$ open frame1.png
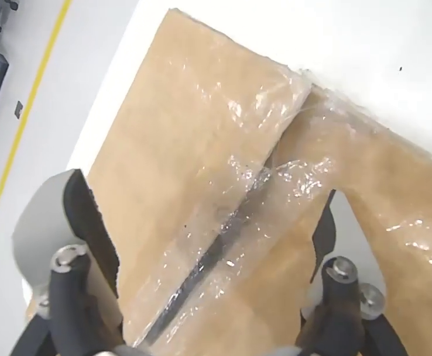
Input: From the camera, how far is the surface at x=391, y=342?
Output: About 77 mm.
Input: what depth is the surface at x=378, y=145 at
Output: Roughly 112 mm.
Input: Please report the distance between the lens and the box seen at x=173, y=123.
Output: The depth is 174 mm.
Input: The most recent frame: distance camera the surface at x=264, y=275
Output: It's 133 mm away.
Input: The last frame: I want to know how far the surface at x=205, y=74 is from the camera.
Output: Estimated at 163 mm.
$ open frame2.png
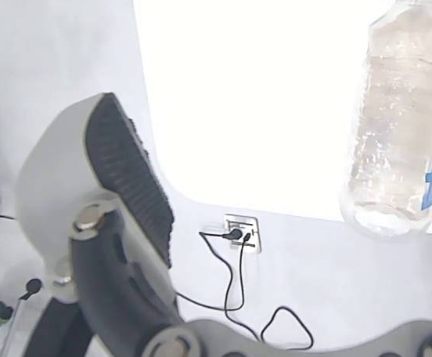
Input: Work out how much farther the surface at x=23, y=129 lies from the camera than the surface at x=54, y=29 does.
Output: 285 mm more distance.
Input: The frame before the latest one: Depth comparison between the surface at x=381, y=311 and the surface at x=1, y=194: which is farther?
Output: The surface at x=1, y=194, I'd say.
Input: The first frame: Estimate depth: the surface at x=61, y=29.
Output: I'd say 1861 mm.
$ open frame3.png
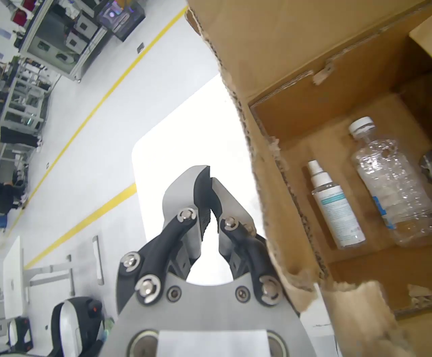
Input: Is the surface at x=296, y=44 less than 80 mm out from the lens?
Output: No
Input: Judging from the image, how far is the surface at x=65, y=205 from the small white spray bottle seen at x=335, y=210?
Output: About 3009 mm.
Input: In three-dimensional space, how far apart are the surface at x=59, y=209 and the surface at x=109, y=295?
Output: It's about 1682 mm.
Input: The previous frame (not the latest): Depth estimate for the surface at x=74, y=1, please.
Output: Roughly 1238 mm from the viewpoint.
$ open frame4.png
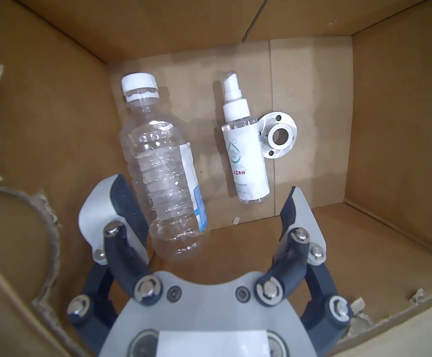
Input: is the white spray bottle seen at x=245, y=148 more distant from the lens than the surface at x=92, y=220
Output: Yes
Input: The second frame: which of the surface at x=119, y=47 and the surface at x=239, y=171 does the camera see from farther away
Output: My answer is the surface at x=119, y=47.
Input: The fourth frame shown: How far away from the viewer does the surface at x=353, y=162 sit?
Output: 215 mm from the camera.
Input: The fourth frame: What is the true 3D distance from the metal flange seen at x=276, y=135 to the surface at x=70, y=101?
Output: It comes to 195 mm.
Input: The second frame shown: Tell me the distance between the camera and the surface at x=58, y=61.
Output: About 1379 mm.
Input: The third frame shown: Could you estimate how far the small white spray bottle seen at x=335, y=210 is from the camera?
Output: 232 mm, roughly.
